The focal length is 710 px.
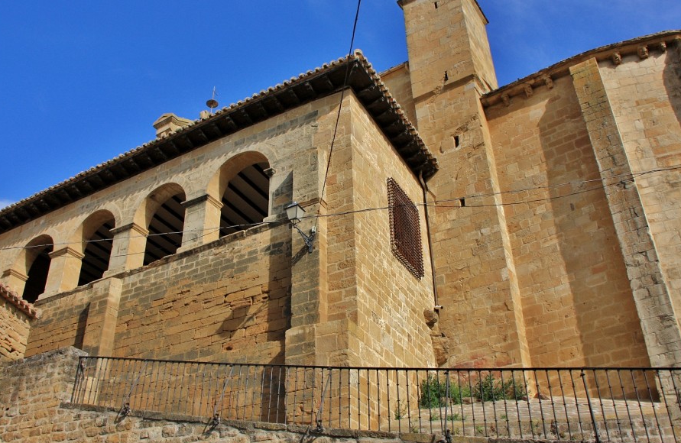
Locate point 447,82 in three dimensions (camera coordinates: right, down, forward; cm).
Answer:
(258, -335, 1720)

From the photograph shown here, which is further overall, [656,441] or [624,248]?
[624,248]

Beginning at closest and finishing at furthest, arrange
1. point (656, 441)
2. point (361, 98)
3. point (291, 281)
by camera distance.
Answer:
point (656, 441) < point (291, 281) < point (361, 98)

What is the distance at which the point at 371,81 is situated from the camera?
1349 cm

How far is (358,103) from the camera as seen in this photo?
13776 mm

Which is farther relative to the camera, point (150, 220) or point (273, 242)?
point (150, 220)

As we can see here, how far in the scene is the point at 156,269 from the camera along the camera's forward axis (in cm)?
1370

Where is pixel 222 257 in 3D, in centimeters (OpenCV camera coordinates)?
(-215, 66, 1288)

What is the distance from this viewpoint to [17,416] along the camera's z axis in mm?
11055

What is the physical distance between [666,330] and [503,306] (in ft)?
9.27

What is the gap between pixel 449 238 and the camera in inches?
584

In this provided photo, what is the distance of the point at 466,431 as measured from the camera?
362 inches

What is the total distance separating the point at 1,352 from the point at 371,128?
8187mm

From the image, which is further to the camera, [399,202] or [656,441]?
[399,202]

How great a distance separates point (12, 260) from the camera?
16.8 meters

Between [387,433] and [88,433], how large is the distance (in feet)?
14.8

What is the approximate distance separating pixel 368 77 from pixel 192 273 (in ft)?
16.1

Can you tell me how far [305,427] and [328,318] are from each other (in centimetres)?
278

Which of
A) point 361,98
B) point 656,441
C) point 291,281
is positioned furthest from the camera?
point 361,98

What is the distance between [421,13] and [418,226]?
7082mm

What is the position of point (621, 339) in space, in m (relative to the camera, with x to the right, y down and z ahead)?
(4.82, 2.03, 12.33)

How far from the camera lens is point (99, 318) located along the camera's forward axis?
44.0ft

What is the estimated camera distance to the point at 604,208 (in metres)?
13.6
